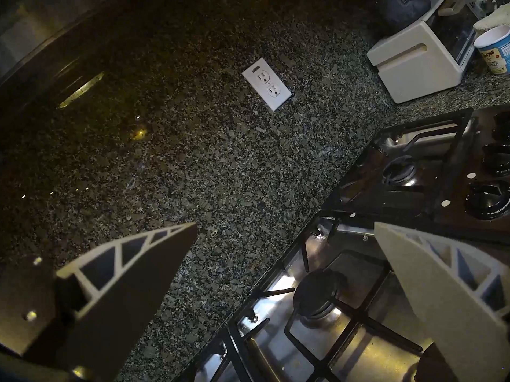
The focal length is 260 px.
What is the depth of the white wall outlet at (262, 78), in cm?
59.4
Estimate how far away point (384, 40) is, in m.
0.695
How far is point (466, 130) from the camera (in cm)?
43.3
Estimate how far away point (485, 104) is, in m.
0.477
